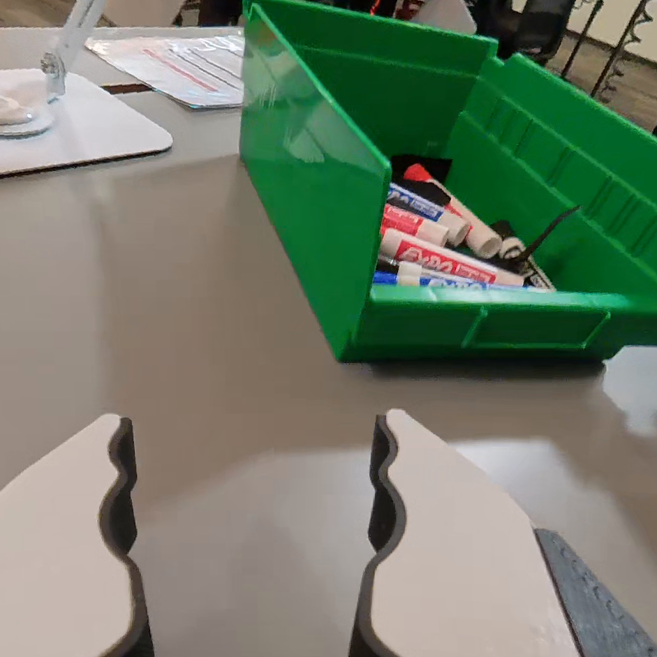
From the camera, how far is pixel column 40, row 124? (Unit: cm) The camera is 42.4 centimeters from pixel column 40, row 124.
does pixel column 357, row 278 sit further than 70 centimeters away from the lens no
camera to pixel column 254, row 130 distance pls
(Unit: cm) Around 43.5 centimeters.
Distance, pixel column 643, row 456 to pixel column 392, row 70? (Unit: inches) Just about 13.4 inches.
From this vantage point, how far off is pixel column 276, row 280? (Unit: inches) 14.0 inches, roughly.
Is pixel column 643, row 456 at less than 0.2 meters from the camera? no
